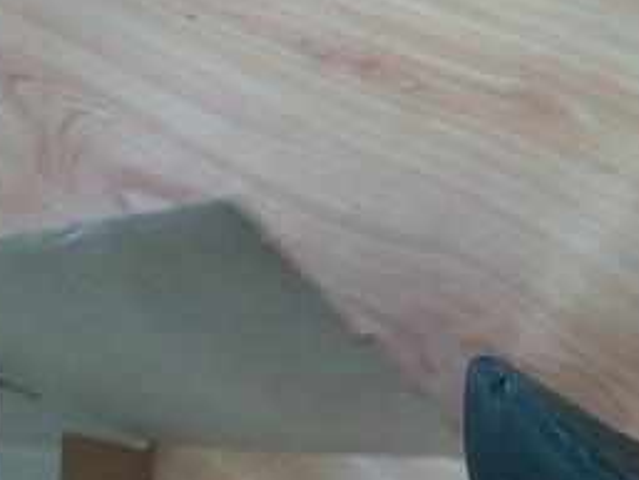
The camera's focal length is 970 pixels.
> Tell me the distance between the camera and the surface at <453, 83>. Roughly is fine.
0.34 meters
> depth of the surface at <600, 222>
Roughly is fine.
0.31 meters
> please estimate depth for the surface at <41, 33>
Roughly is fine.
0.42 meters
